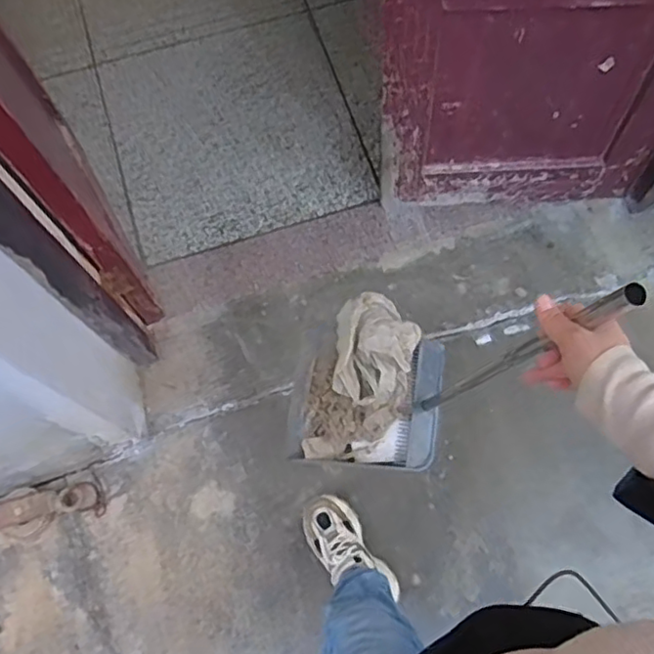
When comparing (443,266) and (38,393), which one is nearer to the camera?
(38,393)

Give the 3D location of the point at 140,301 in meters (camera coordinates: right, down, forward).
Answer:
(-0.386, -0.049, 1.371)

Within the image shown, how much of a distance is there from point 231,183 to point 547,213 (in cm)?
76.2

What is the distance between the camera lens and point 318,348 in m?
1.089

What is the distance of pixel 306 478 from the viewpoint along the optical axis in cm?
130.0

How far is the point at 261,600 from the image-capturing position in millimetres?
1251

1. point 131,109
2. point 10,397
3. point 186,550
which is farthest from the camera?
point 131,109

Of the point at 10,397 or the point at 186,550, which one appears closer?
the point at 10,397

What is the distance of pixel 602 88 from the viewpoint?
117.7cm

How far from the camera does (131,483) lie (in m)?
1.346

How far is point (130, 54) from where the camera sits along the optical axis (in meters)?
1.735

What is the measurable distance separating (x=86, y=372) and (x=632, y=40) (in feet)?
3.608

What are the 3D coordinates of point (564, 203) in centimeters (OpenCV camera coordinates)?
(56.2, -28.5, 146.3)

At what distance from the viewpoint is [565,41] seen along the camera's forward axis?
1.085m

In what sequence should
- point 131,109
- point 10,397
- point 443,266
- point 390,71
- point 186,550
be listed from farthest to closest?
1. point 131,109
2. point 443,266
3. point 186,550
4. point 390,71
5. point 10,397

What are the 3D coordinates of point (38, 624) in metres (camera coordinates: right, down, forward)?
(-0.561, 0.588, 1.273)

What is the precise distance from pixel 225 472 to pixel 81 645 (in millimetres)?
418

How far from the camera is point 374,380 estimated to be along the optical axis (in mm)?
995

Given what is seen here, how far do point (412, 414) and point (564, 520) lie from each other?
1.542 ft

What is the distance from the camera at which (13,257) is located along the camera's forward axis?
952mm

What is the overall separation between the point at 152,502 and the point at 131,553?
106mm

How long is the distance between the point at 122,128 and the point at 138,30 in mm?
308

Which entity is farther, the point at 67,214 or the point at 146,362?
the point at 146,362
